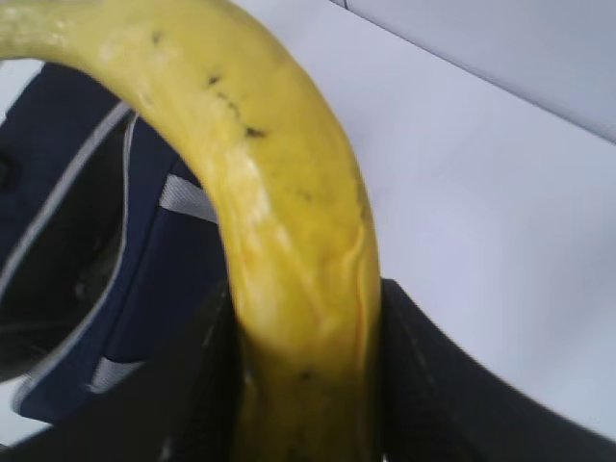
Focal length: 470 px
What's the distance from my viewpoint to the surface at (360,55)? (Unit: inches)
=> Approximately 20.3 in
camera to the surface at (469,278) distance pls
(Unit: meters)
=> Approximately 0.393 m
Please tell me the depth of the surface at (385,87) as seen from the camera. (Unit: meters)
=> Approximately 0.490 m
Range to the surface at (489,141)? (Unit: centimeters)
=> Approximately 43.0 cm
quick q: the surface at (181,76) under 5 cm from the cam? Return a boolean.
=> False
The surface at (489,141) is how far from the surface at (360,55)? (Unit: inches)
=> Approximately 6.8 in
